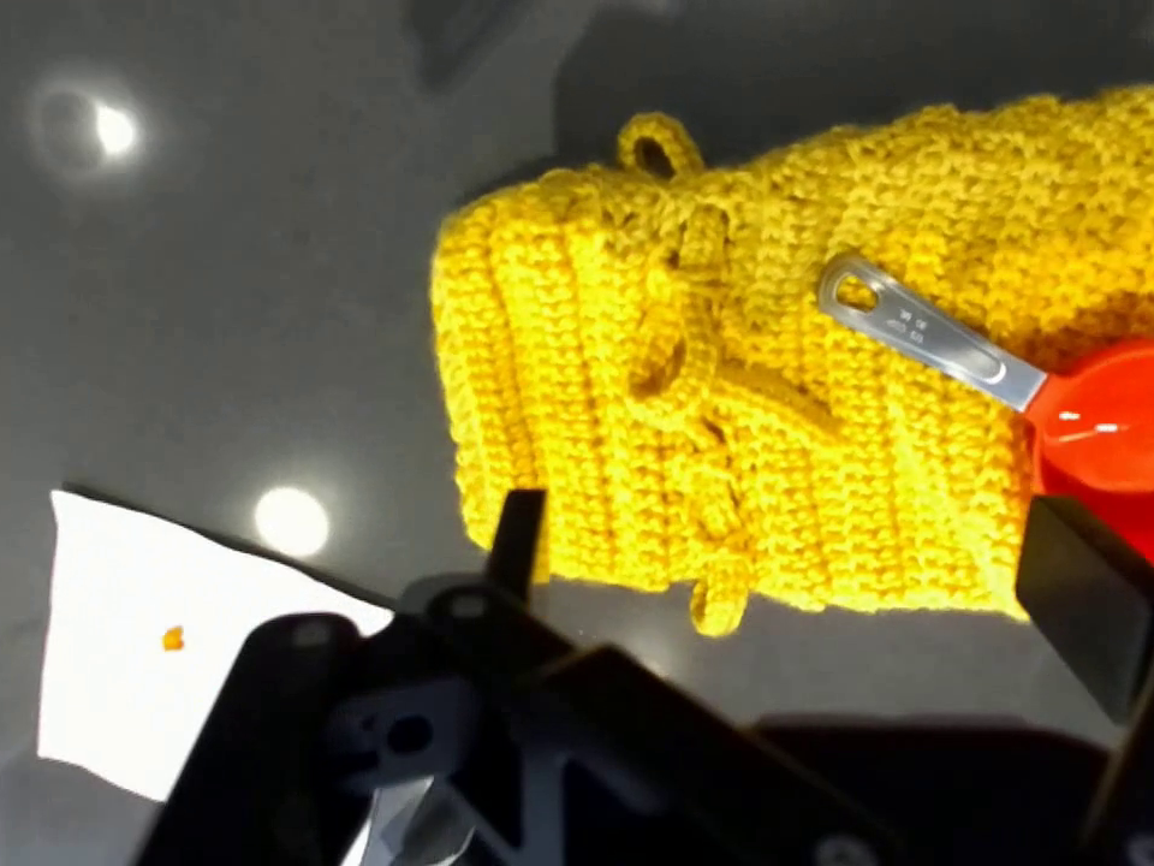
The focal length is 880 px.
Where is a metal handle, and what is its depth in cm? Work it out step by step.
Location: (900, 322)
Endpoints: (824, 272), (1029, 402)
Size in pixels = √((1029 − 824)² + (402 − 272)²) = 243 px
Actual size ≈ 7.1 cm
Distance = focal length × actual size / size in pixels = 880 × 7.1 / 243 = 25.7 cm
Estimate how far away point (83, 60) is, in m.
0.312
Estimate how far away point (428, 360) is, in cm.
32.7
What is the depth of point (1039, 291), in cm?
26.6
